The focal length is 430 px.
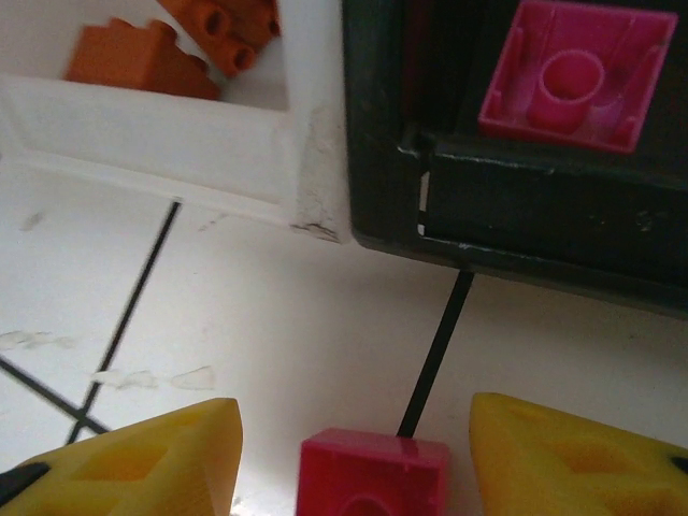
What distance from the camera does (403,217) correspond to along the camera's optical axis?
0.080m

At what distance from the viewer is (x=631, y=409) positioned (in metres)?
0.098

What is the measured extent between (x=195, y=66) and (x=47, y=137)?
49 millimetres

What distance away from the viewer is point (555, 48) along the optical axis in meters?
0.099

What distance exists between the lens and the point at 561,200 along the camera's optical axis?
0.230ft

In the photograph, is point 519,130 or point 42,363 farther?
point 42,363

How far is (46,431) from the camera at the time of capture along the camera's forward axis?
0.144 metres

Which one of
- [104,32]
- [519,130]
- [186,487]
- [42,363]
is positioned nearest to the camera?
[186,487]

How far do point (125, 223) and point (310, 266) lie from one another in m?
0.075

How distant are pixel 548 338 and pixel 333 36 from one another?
0.085 m

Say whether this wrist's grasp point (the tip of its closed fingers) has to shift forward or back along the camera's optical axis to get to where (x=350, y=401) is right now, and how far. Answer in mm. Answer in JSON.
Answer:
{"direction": "forward", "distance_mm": 24}

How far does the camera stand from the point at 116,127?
0.108 metres

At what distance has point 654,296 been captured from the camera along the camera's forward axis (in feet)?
0.220

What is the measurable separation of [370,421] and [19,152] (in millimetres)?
139

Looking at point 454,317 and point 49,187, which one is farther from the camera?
point 49,187

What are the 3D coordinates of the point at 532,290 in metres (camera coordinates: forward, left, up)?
(0.109, -0.049, -0.007)

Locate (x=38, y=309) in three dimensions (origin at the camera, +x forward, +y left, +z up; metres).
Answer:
(0.157, 0.114, -0.017)

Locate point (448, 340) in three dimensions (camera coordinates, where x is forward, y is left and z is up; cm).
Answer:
(11.3, -2.8, -2.1)

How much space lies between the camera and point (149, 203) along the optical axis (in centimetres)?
15.1

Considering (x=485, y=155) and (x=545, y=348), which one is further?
(x=545, y=348)

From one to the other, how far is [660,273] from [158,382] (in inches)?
5.31

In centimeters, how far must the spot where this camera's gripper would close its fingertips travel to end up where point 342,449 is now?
0.7

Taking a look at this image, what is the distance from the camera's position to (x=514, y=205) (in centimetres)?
7.3

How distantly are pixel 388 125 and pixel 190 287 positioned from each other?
9.3cm

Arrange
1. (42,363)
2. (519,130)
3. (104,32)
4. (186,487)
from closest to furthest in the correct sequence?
(186,487) < (519,130) < (104,32) < (42,363)

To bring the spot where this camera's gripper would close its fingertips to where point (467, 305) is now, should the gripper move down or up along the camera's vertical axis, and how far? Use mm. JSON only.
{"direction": "up", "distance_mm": 23}

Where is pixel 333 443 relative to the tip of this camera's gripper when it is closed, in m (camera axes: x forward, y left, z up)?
(0.002, 0.004, -0.006)
